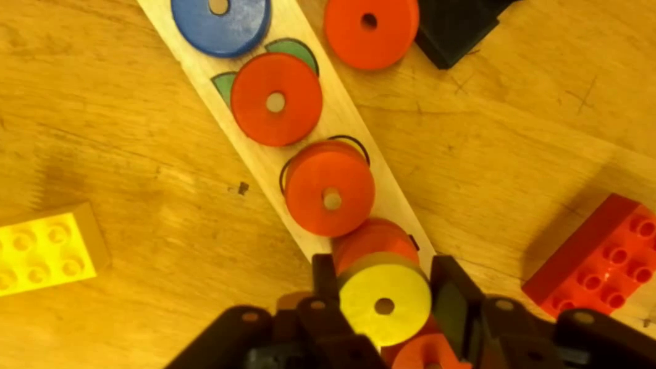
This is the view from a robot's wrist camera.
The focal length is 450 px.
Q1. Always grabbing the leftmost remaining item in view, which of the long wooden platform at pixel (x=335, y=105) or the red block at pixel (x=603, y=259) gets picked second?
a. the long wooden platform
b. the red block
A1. b

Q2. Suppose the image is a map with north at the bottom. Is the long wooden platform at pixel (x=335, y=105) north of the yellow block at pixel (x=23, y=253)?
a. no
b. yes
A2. a

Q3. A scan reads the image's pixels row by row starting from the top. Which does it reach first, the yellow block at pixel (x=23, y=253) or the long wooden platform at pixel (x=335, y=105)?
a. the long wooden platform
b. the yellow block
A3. a

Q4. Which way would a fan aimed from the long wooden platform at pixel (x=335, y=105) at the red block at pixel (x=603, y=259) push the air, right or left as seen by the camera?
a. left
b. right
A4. b

